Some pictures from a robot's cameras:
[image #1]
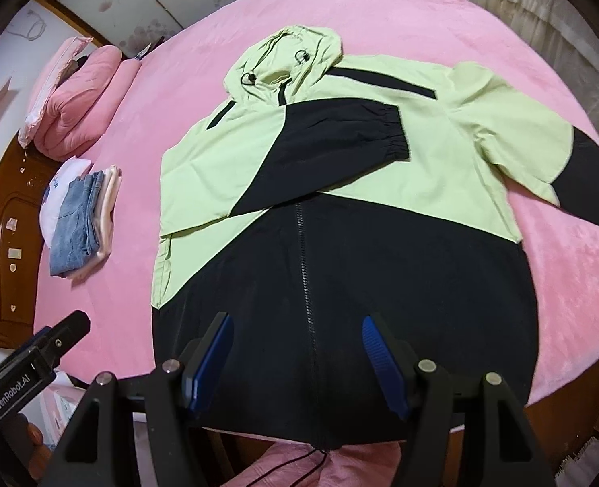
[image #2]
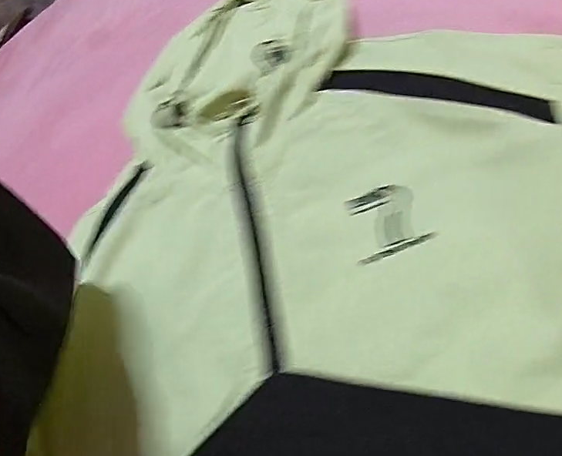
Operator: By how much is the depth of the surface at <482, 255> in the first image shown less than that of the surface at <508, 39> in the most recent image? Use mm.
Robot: 120 mm
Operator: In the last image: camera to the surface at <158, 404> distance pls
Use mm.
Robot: Around 325 mm
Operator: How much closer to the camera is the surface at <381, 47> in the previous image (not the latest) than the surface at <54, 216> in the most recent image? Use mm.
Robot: 189 mm
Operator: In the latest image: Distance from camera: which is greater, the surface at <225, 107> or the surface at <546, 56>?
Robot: The surface at <225, 107>
